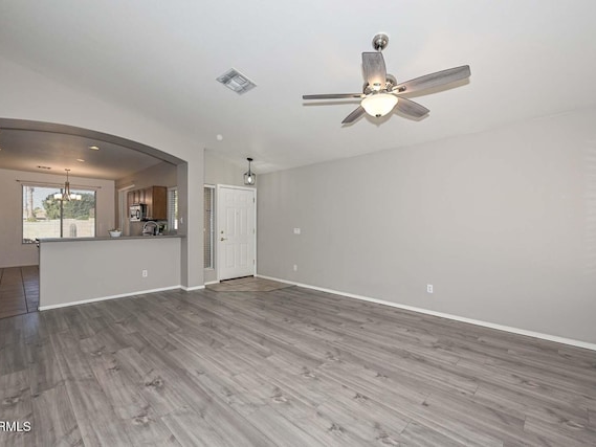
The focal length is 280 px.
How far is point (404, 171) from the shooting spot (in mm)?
4508

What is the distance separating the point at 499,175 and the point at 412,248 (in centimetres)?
149

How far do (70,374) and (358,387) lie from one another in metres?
2.51

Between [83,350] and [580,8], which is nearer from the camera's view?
[580,8]

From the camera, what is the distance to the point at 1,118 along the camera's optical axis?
3.53m

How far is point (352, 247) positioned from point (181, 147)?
3718 millimetres

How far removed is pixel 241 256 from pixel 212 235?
3.03ft

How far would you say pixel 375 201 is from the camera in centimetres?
486

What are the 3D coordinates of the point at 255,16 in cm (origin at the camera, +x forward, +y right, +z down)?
(248, -38, -182)

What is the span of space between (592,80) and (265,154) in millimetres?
4495

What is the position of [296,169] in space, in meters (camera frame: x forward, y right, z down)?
(6.10, -0.03, -1.18)

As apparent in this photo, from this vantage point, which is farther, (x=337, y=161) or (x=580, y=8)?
(x=337, y=161)

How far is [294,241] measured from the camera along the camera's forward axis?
6.16 m

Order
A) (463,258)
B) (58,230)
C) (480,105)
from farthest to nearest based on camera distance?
(58,230) → (463,258) → (480,105)

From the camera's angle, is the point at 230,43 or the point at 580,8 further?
the point at 230,43

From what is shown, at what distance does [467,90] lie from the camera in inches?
122

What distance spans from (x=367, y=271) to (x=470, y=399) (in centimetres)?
281

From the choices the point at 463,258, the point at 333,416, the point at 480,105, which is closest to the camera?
the point at 333,416

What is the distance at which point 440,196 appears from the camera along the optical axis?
4.16 meters

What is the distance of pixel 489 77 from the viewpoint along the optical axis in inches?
113

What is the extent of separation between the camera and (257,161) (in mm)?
6187

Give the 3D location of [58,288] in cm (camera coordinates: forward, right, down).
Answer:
(431, -375, 101)

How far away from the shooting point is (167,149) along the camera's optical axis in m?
5.10
